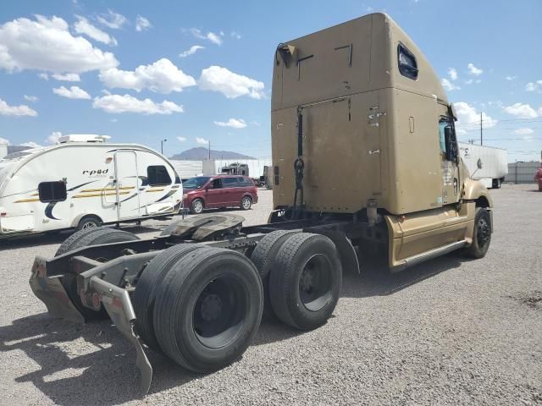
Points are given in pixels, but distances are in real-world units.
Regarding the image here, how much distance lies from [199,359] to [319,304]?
1.69 meters

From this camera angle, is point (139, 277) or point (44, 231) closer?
point (139, 277)

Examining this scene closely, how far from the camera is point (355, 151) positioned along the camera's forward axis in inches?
245

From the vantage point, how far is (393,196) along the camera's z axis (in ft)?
19.4

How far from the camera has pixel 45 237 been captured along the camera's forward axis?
491 inches

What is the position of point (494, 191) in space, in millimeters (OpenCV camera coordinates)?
(17092, -876, 33000)

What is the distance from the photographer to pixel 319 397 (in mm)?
3178

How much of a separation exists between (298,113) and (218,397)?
469 centimetres

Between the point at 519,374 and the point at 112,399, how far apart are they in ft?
10.5

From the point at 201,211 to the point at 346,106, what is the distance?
42.1 feet

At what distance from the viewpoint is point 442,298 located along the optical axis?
5688 millimetres

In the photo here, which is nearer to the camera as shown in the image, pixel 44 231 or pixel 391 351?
pixel 391 351

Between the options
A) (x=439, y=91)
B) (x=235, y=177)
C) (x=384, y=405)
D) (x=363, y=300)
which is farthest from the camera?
(x=235, y=177)

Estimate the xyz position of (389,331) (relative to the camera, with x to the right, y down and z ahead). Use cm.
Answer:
(124, 134, 448)

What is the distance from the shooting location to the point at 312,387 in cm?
333

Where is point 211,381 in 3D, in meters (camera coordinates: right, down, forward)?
(-0.48, 1.44, 3.48)

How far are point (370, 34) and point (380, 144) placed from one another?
5.00 ft

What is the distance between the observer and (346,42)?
6191mm

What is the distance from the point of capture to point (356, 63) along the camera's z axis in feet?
20.0

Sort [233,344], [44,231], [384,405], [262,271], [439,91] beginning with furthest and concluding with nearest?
[44,231], [439,91], [262,271], [233,344], [384,405]

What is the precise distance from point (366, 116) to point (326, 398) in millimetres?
4036

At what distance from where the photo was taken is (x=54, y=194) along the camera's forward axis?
11016 millimetres

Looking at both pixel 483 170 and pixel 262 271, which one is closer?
pixel 262 271
